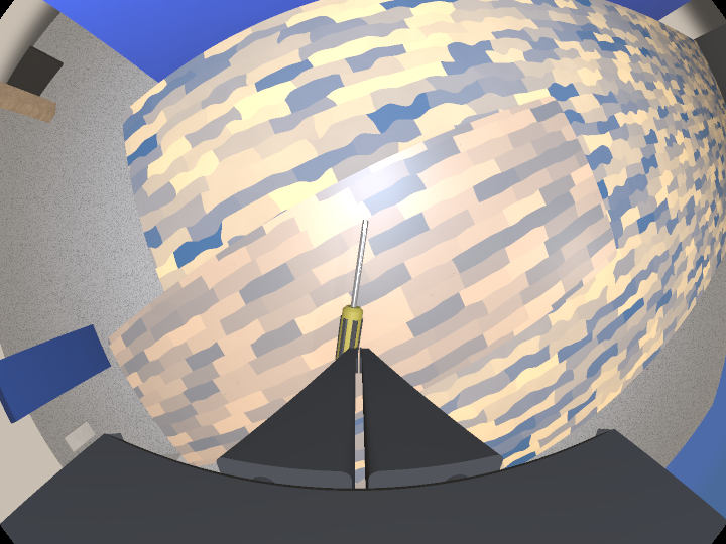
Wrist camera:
Closer to the TCP: the screwdriver or the spot at (149, 194)? The screwdriver.
do i go right to grab the spot at (230, 417)? No.
depth of the spot at (273, 112) 23.4 cm.
What lateral and vertical jog brings the TCP onto the line toward the spot at (273, 112)? 8.5 cm to the left, then 19.5 cm up.
Give the depth of the spot at (230, 417) relative to the camera. 26.6 cm.
Where is the spot at (230, 417) vertically relative to where my hand is pointing, in the wrist camera image? 13.8 cm down.
